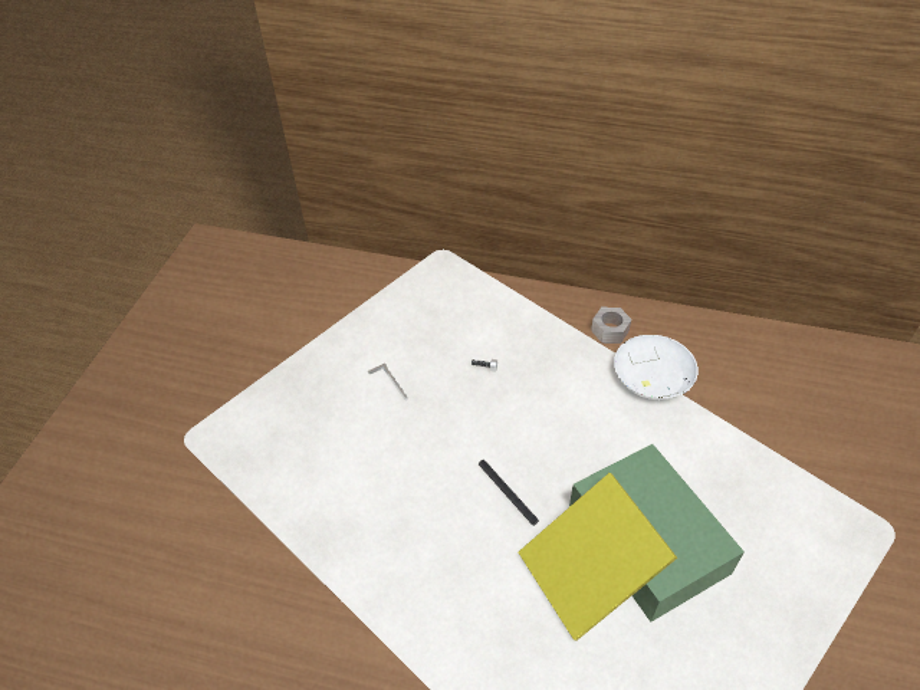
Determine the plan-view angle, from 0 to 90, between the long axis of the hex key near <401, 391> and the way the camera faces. 29 deg.
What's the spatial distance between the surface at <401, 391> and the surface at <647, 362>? 0.232 meters.
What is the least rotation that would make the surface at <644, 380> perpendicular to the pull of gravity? 0 deg.
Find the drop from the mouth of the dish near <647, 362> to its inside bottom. 0.013 meters.
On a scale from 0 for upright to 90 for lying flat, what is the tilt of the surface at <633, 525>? 55 deg.
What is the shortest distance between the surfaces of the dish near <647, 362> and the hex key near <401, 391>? 0.190 meters.
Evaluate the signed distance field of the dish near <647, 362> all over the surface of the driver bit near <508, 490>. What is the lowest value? 0.145 meters.
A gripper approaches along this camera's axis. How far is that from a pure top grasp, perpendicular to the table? 41 deg.
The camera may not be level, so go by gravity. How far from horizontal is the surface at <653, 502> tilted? 0 deg.
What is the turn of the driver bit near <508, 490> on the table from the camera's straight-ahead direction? 35 deg.
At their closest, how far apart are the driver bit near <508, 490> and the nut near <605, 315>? 0.176 meters.
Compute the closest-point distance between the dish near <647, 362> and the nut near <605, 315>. 0.009 meters.
